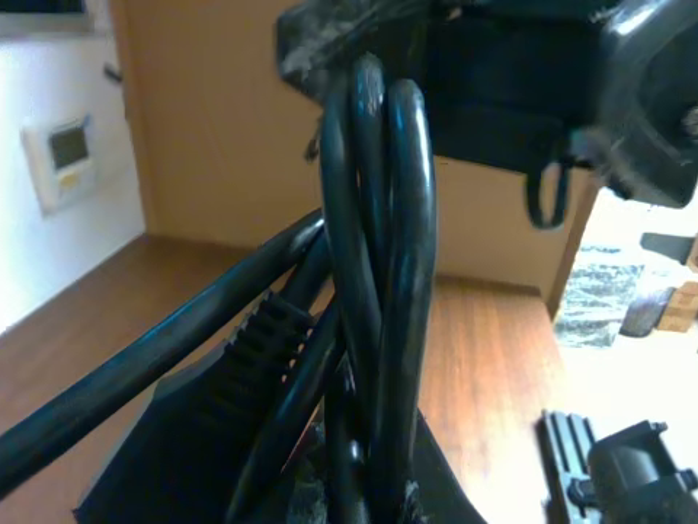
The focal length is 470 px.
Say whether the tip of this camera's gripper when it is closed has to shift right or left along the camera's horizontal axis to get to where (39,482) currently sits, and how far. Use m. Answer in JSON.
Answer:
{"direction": "left", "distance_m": 0.315}

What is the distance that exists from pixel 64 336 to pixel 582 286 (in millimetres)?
1987

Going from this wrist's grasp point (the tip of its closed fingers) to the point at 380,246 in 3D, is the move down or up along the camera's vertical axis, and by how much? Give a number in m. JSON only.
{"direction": "up", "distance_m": 0.036}

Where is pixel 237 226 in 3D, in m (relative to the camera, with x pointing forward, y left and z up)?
(0.962, 0.221, 0.071)

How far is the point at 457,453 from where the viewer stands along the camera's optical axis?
0.542m

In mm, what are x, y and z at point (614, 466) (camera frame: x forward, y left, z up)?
(352, -207, -159)

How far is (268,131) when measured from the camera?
0.862 m

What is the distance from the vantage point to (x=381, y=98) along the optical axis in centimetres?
8.1

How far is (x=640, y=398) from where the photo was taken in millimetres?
1893

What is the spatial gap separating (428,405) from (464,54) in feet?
1.714

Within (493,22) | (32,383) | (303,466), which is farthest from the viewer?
(32,383)

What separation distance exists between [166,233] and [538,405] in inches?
30.84

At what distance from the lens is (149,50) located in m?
0.843

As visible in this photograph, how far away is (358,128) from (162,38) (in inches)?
35.07

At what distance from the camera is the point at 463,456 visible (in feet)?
1.765

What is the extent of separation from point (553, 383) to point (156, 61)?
2.767 ft

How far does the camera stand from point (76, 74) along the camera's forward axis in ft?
2.499

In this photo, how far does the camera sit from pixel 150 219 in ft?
3.271

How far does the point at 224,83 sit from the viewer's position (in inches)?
33.05

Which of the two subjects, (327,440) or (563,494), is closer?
(327,440)

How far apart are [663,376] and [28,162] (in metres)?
2.383

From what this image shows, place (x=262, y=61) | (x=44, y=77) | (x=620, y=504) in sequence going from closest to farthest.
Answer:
1. (x=620, y=504)
2. (x=44, y=77)
3. (x=262, y=61)

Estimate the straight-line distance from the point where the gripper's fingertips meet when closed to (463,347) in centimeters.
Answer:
65.6

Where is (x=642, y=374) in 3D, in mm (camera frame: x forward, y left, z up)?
(2023, -1315, -507)

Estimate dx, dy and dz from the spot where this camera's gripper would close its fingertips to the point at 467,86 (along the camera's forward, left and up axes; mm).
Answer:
(65, -36, 94)

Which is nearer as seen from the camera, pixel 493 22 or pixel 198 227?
pixel 493 22

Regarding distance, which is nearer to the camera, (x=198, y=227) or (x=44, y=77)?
(x=44, y=77)
